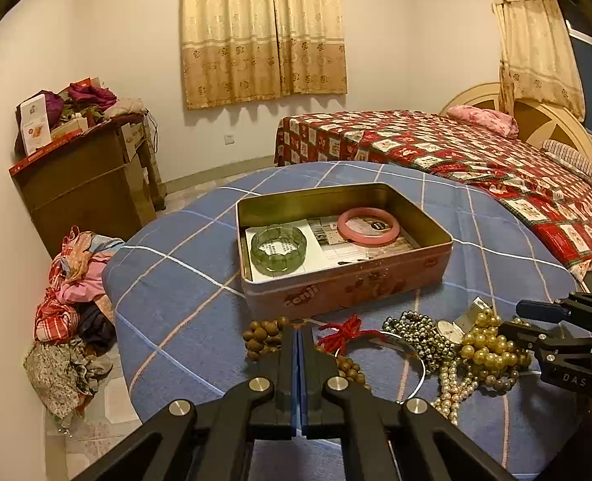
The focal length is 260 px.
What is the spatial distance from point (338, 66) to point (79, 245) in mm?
2483

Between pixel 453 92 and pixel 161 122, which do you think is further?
pixel 453 92

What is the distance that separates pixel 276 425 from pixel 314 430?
0.037 ft

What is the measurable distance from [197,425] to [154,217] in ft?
4.835

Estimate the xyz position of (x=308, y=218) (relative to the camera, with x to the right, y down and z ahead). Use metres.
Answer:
(0.016, -0.029, 0.337)

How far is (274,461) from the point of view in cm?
10.5

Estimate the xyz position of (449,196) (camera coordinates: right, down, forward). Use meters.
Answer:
(0.268, -0.083, 0.389)

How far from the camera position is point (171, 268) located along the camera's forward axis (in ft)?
0.841

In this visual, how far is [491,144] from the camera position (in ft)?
3.185

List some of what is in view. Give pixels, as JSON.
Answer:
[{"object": "pink bangle", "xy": [368, 226]}, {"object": "green bracelet", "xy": [278, 250]}]

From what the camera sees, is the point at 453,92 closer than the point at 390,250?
No

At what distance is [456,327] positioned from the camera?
0.570ft

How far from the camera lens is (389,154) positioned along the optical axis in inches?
27.86

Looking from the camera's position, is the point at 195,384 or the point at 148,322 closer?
the point at 195,384

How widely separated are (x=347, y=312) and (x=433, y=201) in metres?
0.283

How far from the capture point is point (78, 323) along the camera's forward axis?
0.689 m

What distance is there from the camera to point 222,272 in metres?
0.255

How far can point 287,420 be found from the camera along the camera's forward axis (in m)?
0.060
